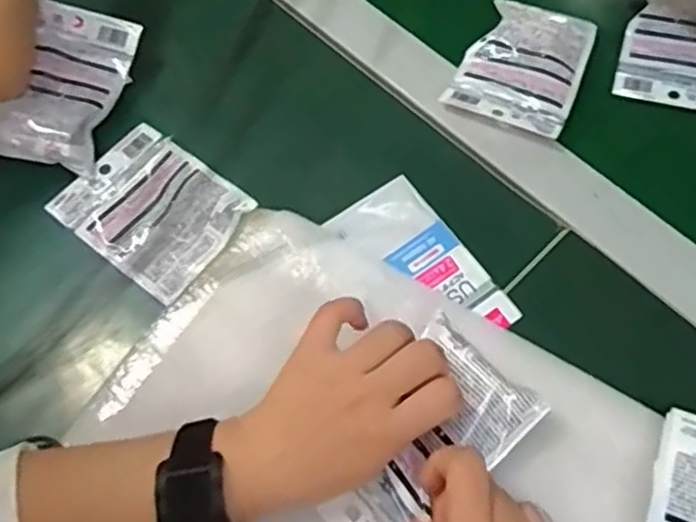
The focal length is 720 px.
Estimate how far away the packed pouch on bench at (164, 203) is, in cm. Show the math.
Opposite edges: (95, 164), (214, 258)
Physical size ≈ 11.2 cm
Apparent size = √((214 − 95)² + (258 − 164)²) = 152 px
Depth = focal length × physical size / apparent size = 720 × 11.2 / 152 = 53.1 cm
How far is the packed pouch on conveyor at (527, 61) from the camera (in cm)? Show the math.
Opposite edges: (466, 49), (579, 86)
Physical size ≈ 9.7 cm
Apparent size = √((579 − 466)² + (86 − 49)²) = 119 px
Depth = focal length × physical size / apparent size = 720 × 9.7 / 119 = 58.7 cm
